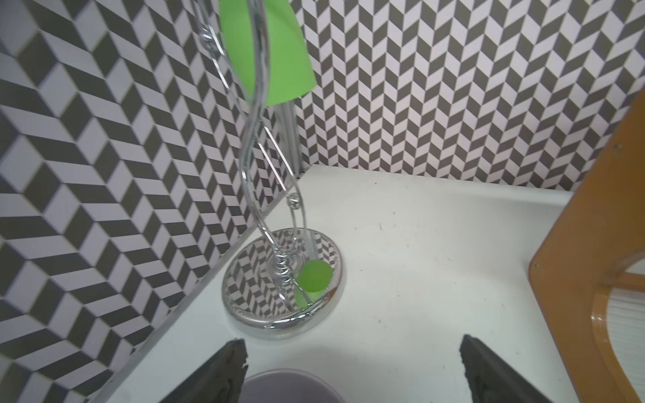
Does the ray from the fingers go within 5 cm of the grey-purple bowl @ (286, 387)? No
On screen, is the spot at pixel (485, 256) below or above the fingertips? Above
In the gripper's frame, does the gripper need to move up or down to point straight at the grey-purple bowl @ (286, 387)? Down
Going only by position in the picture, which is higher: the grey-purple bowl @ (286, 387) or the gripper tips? The gripper tips
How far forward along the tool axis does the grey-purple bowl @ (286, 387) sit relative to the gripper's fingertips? 0.031 m
